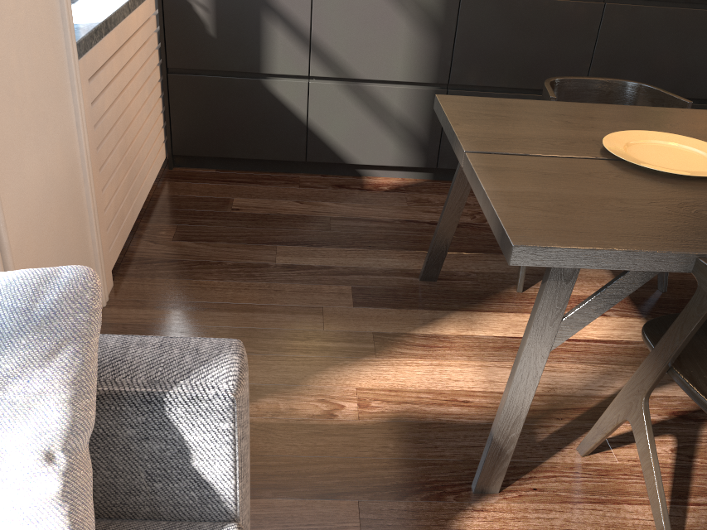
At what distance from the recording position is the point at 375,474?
1.81 meters

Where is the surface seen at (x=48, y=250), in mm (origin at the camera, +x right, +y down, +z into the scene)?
(-789, -37, 1901)

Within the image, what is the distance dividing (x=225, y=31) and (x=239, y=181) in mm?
646

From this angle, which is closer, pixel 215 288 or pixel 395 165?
pixel 215 288

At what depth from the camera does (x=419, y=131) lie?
349cm

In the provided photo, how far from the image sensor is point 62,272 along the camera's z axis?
94 centimetres

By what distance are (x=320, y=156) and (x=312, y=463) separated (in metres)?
1.98

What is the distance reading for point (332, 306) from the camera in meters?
2.52

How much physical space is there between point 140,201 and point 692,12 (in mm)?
2496

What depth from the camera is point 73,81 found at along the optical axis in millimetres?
2074

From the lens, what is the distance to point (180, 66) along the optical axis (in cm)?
330

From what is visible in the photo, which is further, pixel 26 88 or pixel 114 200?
pixel 114 200

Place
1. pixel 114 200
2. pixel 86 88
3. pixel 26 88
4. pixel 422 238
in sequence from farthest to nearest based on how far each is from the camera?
pixel 422 238 > pixel 114 200 > pixel 86 88 > pixel 26 88

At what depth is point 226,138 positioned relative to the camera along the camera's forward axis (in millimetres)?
3464

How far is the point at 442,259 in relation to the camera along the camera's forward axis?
2.67 m

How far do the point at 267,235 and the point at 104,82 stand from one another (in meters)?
0.86

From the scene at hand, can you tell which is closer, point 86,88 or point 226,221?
point 86,88

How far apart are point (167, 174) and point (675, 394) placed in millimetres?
2380

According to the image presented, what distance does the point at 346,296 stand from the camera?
2590mm

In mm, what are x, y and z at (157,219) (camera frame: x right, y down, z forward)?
(-806, -184, 3028)

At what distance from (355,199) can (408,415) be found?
1.52m

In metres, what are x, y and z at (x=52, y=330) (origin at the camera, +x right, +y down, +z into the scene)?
(-0.37, 0.08, 0.90)

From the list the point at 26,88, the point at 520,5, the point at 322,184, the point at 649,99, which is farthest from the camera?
the point at 322,184
